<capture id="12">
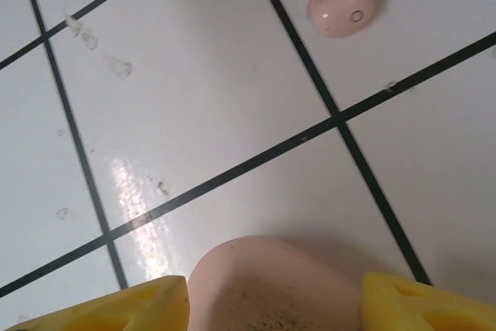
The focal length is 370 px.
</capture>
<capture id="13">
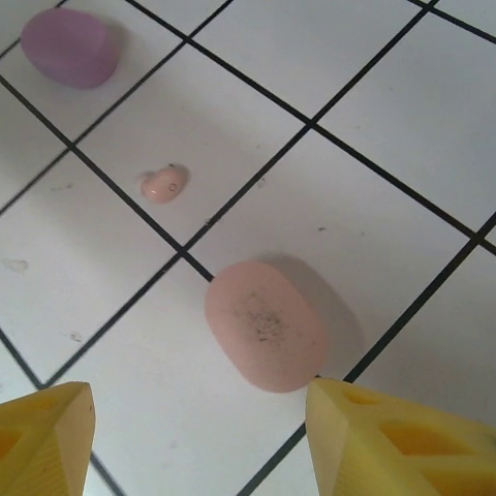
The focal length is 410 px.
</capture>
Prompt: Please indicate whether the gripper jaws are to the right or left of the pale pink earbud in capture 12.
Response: left

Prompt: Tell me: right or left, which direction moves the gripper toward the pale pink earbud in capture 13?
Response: left

